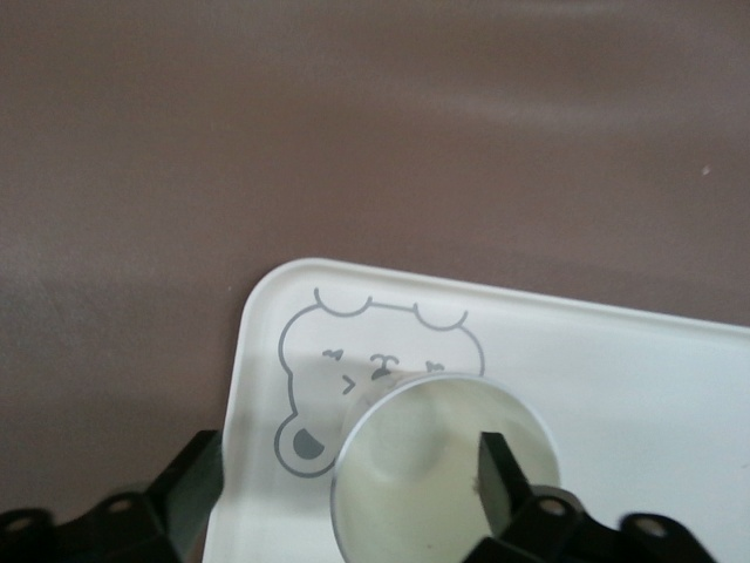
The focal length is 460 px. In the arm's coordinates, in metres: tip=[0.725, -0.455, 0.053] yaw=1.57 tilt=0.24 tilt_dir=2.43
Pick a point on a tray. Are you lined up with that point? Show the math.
Tray: pixel (639, 393)
Spot straight below the gripper: (342, 434)
Offset right in the picture ≈ 0.160 m
Offset up in the picture ≈ 0.009 m
Picture right, in the arm's axes = (cos(yaw), sin(yaw)) = (cos(1.57), sin(1.57)) = (0.001, 1.000)
Picture up, in the arm's axes = (-sin(yaw), cos(yaw)) = (-1.000, 0.001)
Move = offset right × picture right + offset up × picture up = 0.160 × (0.001, 1.000) + 0.009 × (-1.000, 0.001) = (-0.009, 0.160) m
Goal = tip + move = (0.725, -0.455) + (-0.009, 0.160) = (0.716, -0.295) m
Distance to move = √((-0.009)² + 0.160²) = 0.160 m
Lined up (within 0.02 m)? 0.160 ≥ 0.02, so no
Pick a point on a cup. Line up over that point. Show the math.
Cup: pixel (404, 497)
Spot straight below the gripper: (342, 434)
Offset right in the picture ≈ 0.029 m
Offset up in the picture ≈ -0.031 m
Picture right, in the arm's axes = (cos(yaw), sin(yaw)) = (cos(1.57), sin(1.57)) = (0.001, 1.000)
Picture up, in the arm's axes = (-sin(yaw), cos(yaw)) = (-1.000, 0.001)
Move = offset right × picture right + offset up × picture up = 0.029 × (0.001, 1.000) + (-0.031) × (-1.000, 0.001) = (0.031, 0.029) m
Goal = tip + move = (0.725, -0.455) + (0.031, 0.029) = (0.756, -0.426) m
Distance to move = √(0.031² + 0.029²) = 0.042 m
Lined up before moving (within 0.02 m)? 0.042 ≥ 0.02, so no
